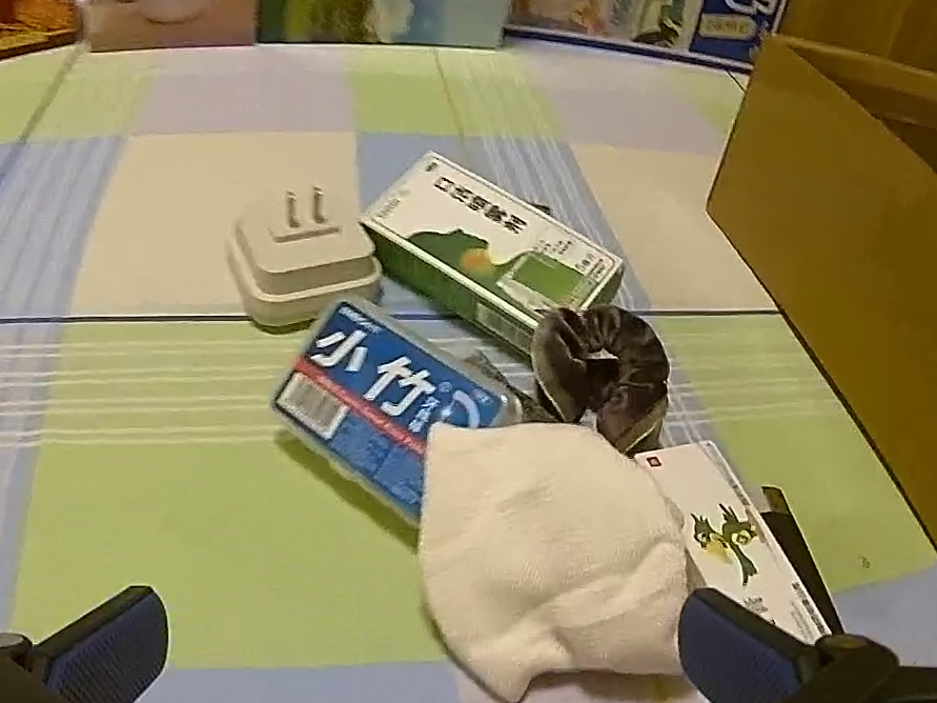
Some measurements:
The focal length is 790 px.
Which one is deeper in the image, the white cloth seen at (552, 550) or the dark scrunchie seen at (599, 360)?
Between the dark scrunchie seen at (599, 360) and the white cloth seen at (552, 550), the more distant from the lens is the dark scrunchie.
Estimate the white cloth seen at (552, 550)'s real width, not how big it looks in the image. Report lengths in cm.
The span of the white cloth seen at (552, 550) from edge to edge is 8.0 centimeters.
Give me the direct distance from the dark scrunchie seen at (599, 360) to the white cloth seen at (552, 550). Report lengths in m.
Between the dark scrunchie seen at (599, 360) and the white cloth seen at (552, 550), the distance is 0.104 meters.
